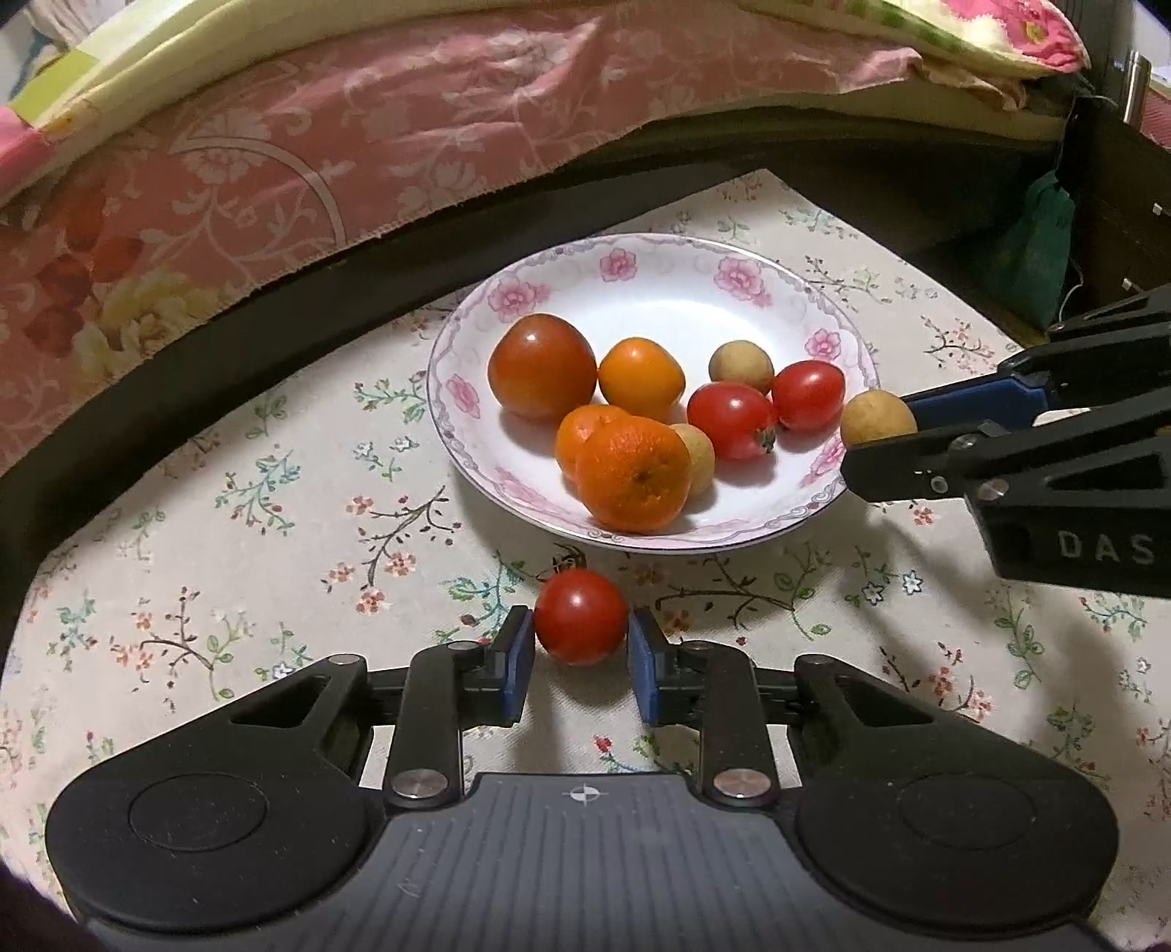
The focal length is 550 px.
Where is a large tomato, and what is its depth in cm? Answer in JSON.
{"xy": [541, 363], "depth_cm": 19.1}
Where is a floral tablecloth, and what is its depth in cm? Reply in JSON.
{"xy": [219, 528], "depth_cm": 20.2}
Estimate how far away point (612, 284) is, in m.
0.256
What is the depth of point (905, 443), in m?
0.124
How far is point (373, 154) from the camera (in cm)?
20.7
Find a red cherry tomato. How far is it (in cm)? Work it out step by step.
Position in the image: (581, 615)
Endpoints: (571, 664), (589, 569)
Size in pixels = sqrt((589 - 571)**2 + (664 - 569)**2) = 97 px
Actual size ~ 2.7 cm
Depth = focal length * actual size / size in pixels = 550 * 2.7 / 97 = 15.3 cm
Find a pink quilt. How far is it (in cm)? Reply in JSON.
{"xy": [329, 147], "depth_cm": 19.6}
